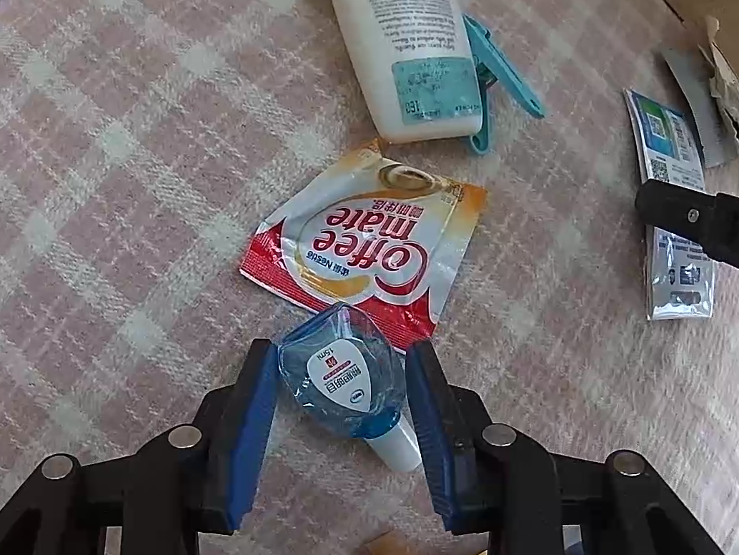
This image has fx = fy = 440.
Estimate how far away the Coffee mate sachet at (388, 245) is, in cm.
14.3
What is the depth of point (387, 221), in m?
0.141
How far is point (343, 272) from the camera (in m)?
0.137
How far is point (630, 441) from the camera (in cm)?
16.4
